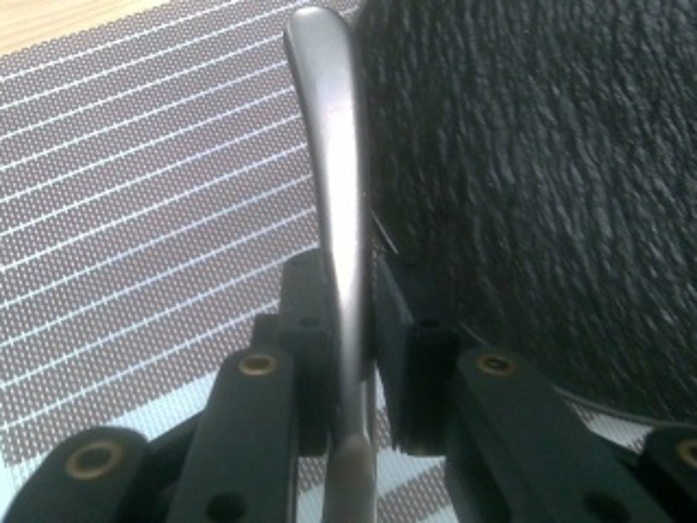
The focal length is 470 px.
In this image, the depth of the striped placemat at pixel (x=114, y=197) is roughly 0.163m.
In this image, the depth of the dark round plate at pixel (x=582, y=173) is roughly 0.179m.
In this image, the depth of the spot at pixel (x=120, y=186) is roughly 0.165m.
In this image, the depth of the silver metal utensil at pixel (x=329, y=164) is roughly 0.096m.
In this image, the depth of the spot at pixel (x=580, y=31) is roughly 0.197m.
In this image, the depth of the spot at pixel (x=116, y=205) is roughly 0.162m.
